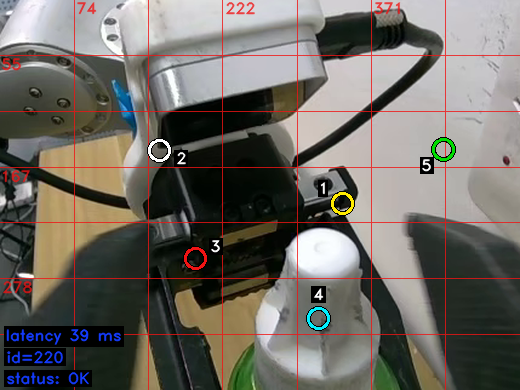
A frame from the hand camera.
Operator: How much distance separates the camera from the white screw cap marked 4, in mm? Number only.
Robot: 94
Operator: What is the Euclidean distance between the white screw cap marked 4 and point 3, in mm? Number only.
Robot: 63
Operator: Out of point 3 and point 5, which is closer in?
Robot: point 3
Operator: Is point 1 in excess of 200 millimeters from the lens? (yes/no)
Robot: No.
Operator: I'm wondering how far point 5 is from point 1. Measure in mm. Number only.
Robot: 157
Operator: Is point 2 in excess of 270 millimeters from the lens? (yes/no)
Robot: No.
